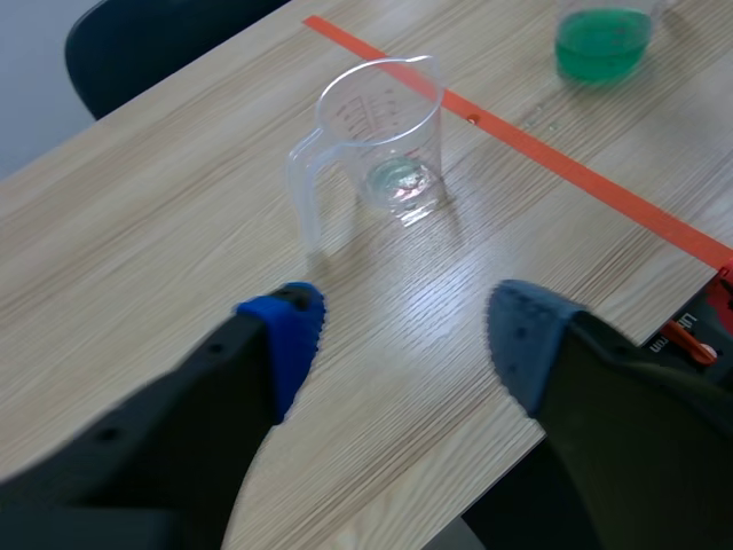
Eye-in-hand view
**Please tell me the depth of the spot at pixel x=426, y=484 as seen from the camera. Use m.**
around 0.262 m

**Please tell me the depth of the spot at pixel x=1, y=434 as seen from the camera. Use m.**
around 0.346 m

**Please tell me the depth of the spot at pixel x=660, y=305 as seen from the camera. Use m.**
around 0.284 m

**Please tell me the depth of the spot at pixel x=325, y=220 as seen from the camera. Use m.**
around 0.385 m

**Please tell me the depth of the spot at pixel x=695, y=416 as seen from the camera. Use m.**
around 0.071 m

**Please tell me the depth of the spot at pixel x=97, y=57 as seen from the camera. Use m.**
around 0.552 m

